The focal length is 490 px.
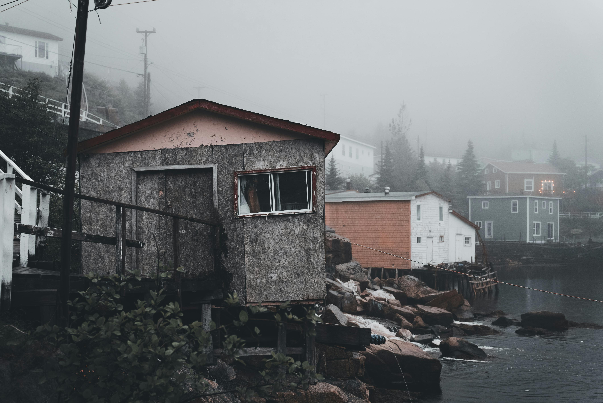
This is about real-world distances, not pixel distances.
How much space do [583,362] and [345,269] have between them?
462 inches

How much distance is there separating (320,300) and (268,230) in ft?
5.28

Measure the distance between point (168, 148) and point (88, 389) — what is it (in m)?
5.43

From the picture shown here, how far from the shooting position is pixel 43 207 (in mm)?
8445

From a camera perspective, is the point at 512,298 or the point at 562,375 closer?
the point at 562,375

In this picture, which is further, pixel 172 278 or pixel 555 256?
pixel 555 256

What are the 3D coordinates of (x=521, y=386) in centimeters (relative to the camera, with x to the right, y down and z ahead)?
(677, 567, 1498)

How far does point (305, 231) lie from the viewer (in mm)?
8922

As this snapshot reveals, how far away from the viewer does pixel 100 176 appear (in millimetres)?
9414

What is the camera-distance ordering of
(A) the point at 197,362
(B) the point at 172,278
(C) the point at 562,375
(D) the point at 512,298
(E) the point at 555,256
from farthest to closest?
(E) the point at 555,256 > (D) the point at 512,298 > (C) the point at 562,375 > (B) the point at 172,278 > (A) the point at 197,362

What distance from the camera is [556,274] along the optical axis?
45.5 metres

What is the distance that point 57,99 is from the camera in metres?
39.5

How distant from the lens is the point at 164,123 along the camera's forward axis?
9367mm

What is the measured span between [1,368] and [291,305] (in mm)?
5079

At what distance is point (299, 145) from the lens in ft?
29.8

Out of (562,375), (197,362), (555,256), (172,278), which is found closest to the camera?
(197,362)

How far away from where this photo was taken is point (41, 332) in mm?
4840

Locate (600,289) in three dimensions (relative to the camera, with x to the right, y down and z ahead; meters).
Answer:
(22.39, 6.60, 36.50)

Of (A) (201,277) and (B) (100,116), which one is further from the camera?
(B) (100,116)

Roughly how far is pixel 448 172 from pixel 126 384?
77.0 metres

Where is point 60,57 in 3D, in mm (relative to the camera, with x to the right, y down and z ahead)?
(-38367, -22821, 77562)

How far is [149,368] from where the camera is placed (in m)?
4.80

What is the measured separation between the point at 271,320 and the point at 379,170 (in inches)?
2417
